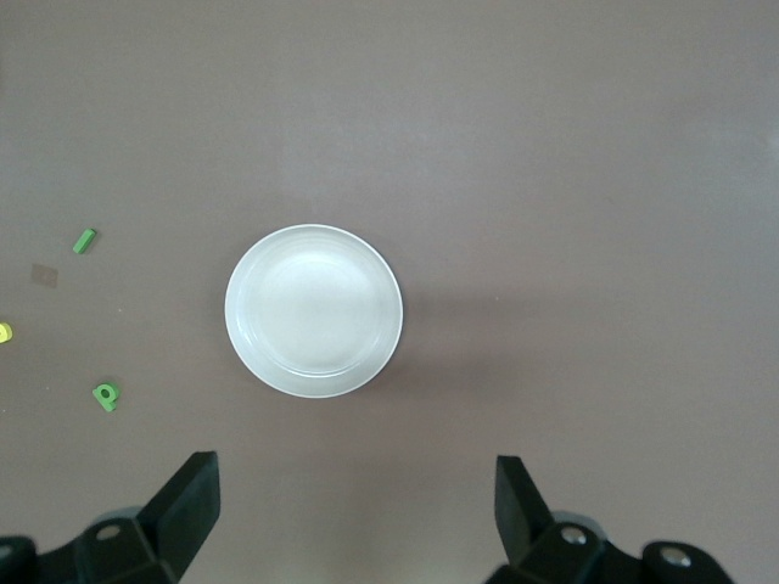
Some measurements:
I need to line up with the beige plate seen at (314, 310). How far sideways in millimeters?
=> left: 76 mm
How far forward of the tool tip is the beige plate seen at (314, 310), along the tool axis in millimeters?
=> approximately 384 mm
